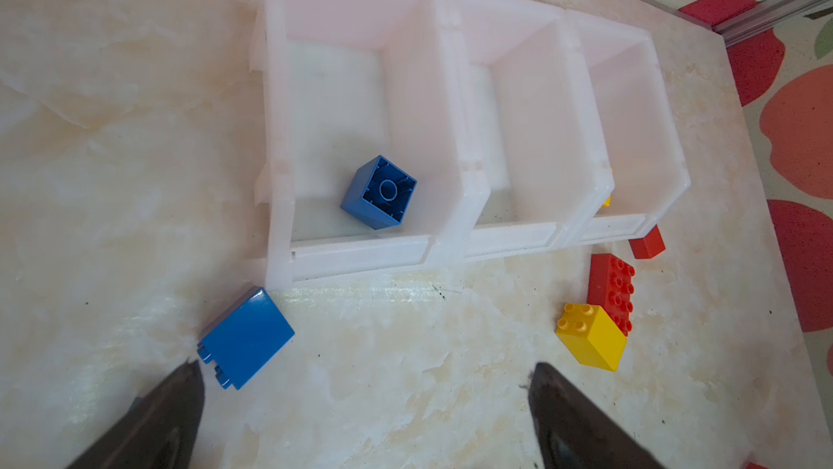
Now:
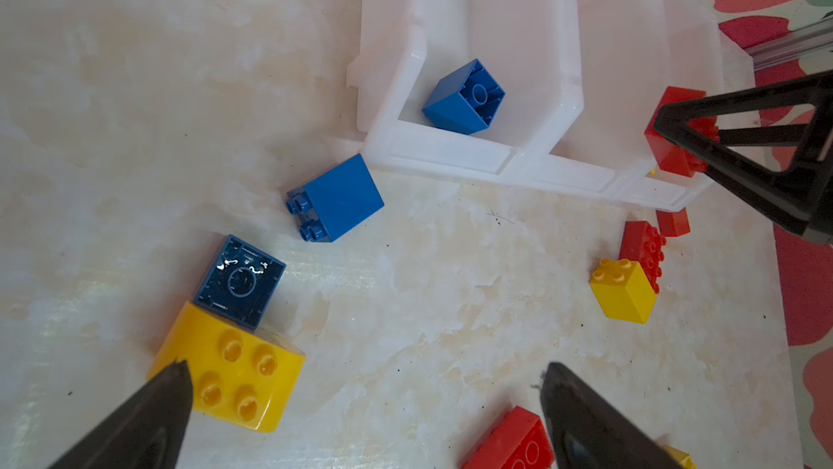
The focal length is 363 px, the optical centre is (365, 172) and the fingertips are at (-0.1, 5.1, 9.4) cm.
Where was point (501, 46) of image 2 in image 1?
[411, 127]
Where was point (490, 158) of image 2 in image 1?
[409, 251]
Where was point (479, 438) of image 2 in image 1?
out of view
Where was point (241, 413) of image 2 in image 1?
out of view
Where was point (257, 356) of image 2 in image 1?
out of view
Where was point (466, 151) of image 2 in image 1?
[381, 252]
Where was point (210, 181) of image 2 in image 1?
[117, 343]
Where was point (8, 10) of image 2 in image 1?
out of view
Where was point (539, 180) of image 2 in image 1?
[470, 255]
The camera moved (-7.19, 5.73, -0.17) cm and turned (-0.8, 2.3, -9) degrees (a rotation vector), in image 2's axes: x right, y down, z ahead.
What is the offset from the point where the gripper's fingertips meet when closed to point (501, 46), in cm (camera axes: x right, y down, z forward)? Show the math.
Match in image 1: (411, 127)
Lens distortion: small
Corrected for the turn = (411, 127) rotated by (0.8, -2.3, 9) degrees = (403, 129)
Disparity in x = 403 - 501 = -98 px
Pixels from centre = 403 - 365 = 38 px
Depth = (focal length · move right - pixels from centre · move ahead) / disparity = (363 · (-7.19) - 38 · (-0.17)) / (-98) = (-2609.97 - (-6.46)) / (-98) = -2603.51 / (-98) = 26.6 cm
Right of the camera ≈ 10.0 cm
Down from the camera ≈ -8.6 cm
Offset = (right, down, depth) - fingertips = (10.0, -8.6, 26.6) - (-0.1, 5.1, 9.4) = (10.1, -13.7, 17.2) cm
If I closed now, would that point be between the fingertips? no
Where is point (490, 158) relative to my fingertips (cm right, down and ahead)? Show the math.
Match in image 1: (409, 251)
Lens distortion: small
Corrected for the turn = (409, 251) rotated by (0.8, -2.3, 9) degrees = (382, 250)
Disparity in x = 382 - 490 = -108 px
Pixels from centre = 382 - 365 = 17 px
Depth = (focal length · move right - pixels from centre · move ahead) / disparity = (363 · (-7.19) - 17 · (-0.17)) / (-108) = (-2609.97 - (-2.89)) / (-108) = -2607.08 / (-108) = 24.1 cm
Right of the camera = (x - centre x) · depth / focal length = (490 - 365) · 24.1 / 363 = 8.3 cm
Down from the camera = (y - centre y) · depth / focal length = (158 - 172) · 24.1 / 363 = -0.9 cm
Offset = (right, down, depth) - fingertips = (8.3, -0.9, 24.1) - (-0.1, 5.1, 9.4) = (8.4, -6.0, 14.7) cm
If I closed now, would that point be between the fingertips? no
